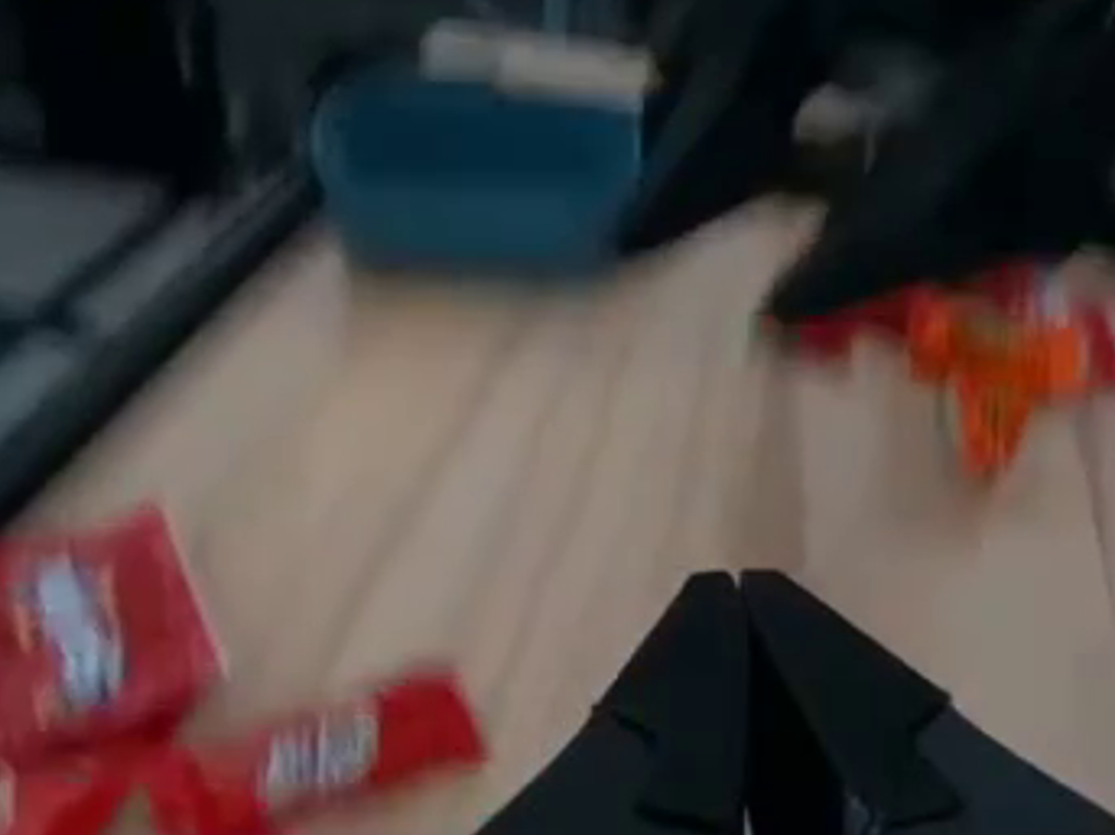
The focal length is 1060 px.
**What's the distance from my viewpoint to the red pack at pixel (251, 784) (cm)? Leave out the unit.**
29.0

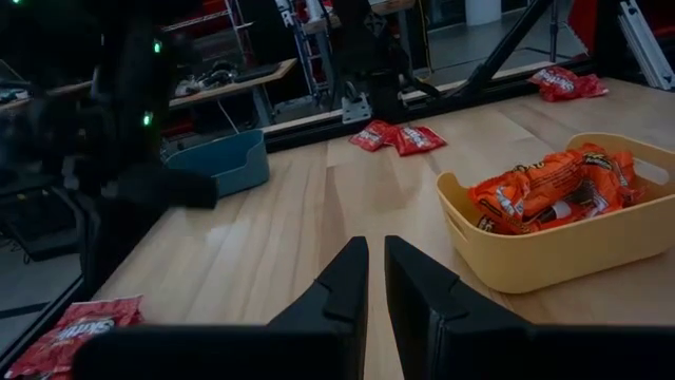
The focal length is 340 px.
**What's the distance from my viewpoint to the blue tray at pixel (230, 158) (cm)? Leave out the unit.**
55.9

